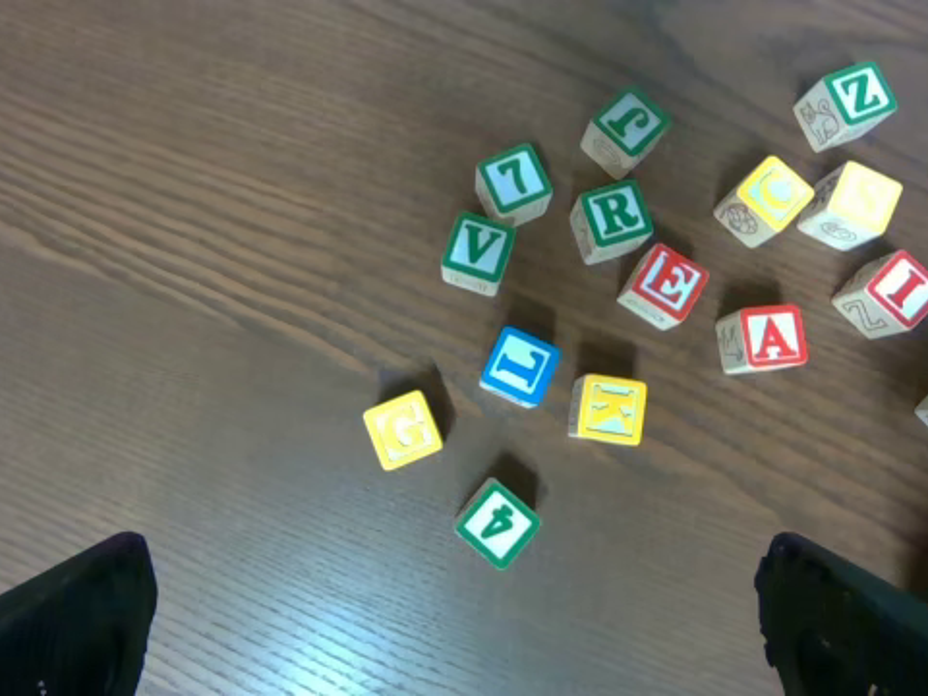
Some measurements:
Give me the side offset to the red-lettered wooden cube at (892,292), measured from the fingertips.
About 215 millimetres right.

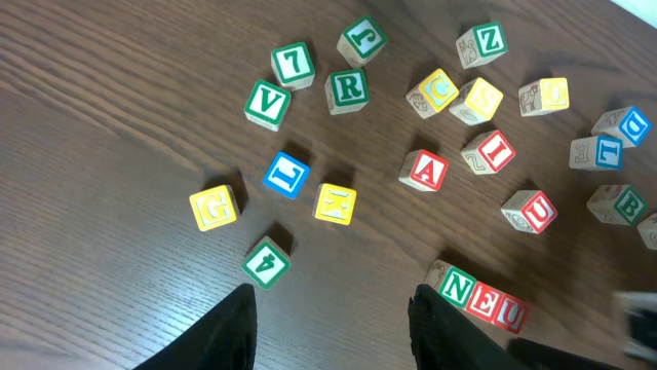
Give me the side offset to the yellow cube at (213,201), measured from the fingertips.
About 93 millimetres left.

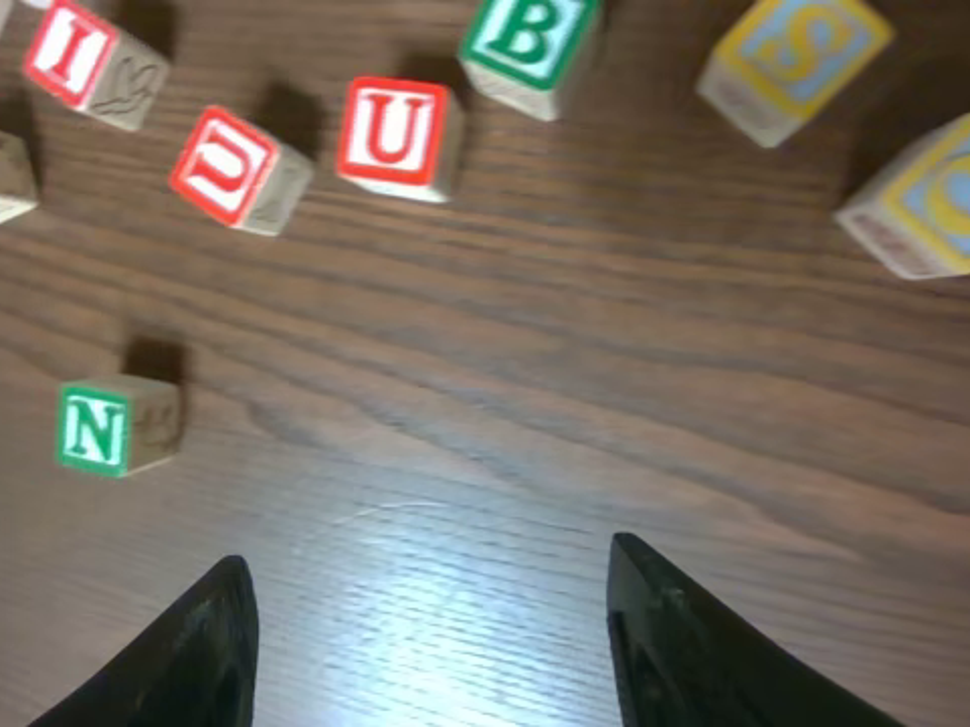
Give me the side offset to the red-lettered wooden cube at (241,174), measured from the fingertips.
About 55 millimetres left.

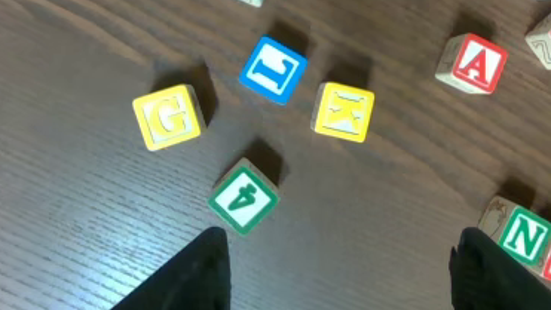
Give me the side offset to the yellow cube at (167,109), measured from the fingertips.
About 93 millimetres left.

